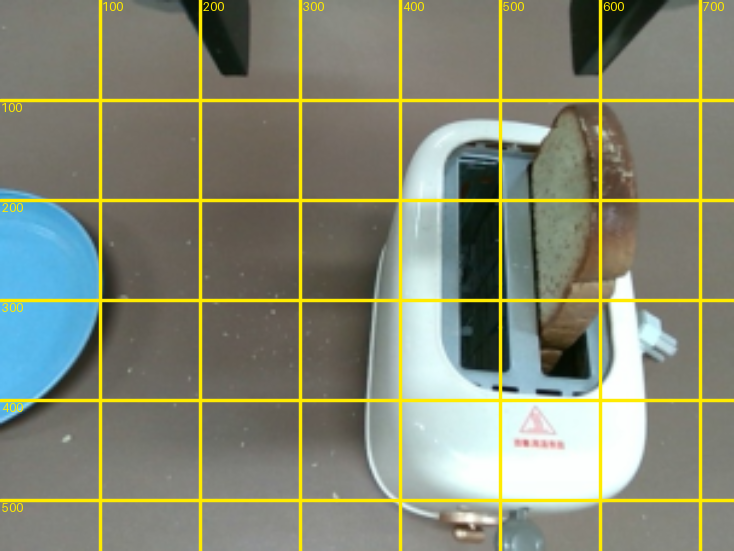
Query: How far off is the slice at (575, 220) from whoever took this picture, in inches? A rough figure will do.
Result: Approx. 10 inches.
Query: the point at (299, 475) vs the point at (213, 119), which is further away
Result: The point at (213, 119).
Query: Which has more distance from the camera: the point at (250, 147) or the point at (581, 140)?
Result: The point at (250, 147).
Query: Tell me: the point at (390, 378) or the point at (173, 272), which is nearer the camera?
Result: The point at (390, 378).
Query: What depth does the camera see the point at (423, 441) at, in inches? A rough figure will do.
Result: Approx. 10 inches.
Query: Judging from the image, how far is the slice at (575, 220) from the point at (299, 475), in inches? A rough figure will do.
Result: Approx. 10 inches.
